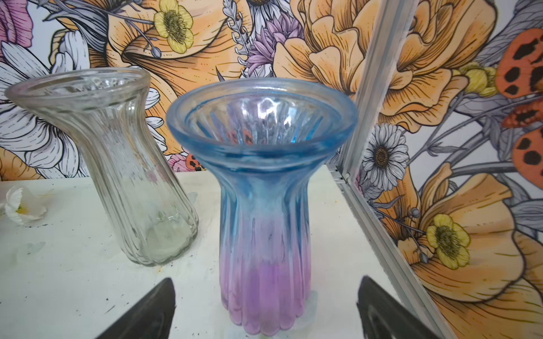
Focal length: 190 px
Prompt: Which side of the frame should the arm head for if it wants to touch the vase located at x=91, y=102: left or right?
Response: left

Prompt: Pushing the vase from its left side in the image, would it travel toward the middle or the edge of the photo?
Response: the middle

